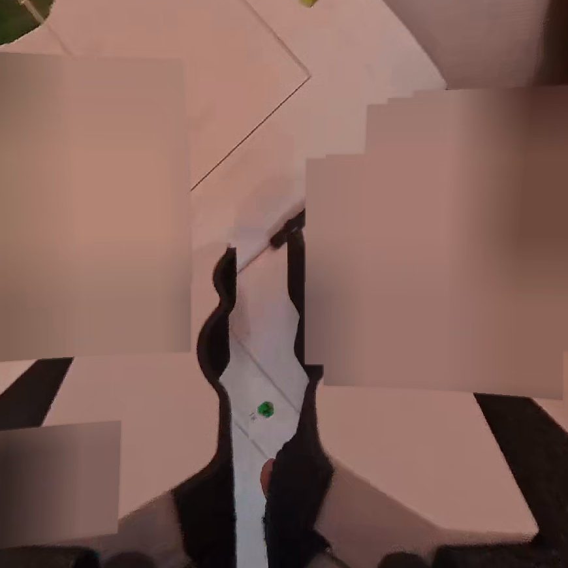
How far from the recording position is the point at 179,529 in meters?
0.068

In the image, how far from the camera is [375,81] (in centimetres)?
15.1

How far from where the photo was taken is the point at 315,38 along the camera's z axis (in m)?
0.154

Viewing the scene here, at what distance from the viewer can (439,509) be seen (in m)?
0.066

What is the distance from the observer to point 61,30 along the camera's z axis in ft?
0.560

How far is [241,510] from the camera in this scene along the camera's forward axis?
0.165 m
